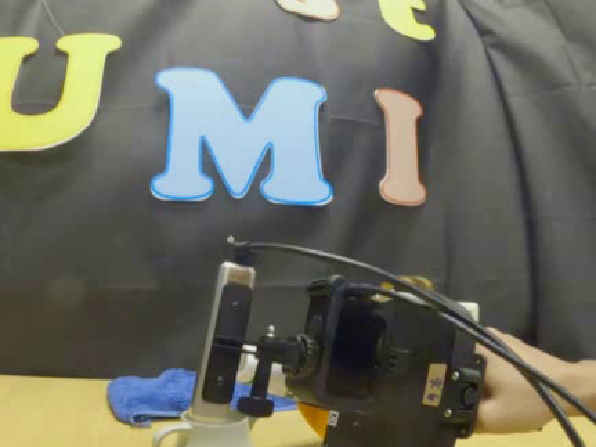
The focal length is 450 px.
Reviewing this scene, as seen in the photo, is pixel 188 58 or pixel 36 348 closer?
pixel 36 348

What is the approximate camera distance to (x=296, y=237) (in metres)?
0.91

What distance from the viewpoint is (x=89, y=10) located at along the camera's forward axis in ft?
2.83

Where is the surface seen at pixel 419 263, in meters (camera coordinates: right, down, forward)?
(0.296, 0.101, 1.024)

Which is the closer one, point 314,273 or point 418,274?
point 314,273

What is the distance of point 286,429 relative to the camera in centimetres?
52.8

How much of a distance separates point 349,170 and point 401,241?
222 millimetres

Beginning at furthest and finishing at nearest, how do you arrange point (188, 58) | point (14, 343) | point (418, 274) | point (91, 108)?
point (418, 274)
point (188, 58)
point (91, 108)
point (14, 343)

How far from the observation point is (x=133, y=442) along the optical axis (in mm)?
441

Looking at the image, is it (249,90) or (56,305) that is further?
(249,90)

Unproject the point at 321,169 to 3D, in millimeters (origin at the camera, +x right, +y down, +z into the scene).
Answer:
(54, -134, 957)

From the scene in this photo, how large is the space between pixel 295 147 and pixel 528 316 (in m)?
0.76

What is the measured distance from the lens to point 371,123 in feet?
3.43

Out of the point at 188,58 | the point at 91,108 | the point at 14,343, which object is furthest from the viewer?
the point at 188,58

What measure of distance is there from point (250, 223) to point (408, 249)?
1.288 ft

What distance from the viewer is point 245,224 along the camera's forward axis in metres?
0.87

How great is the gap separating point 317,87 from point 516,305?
2.570 feet

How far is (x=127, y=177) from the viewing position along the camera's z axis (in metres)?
0.80

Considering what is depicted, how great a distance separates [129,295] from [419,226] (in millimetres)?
692

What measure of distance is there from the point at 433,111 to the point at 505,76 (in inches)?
13.05

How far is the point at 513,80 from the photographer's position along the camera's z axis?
3.823 ft

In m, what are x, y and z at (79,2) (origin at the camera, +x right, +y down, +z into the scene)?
(-0.491, -0.652, 0.860)

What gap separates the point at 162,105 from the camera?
861 mm
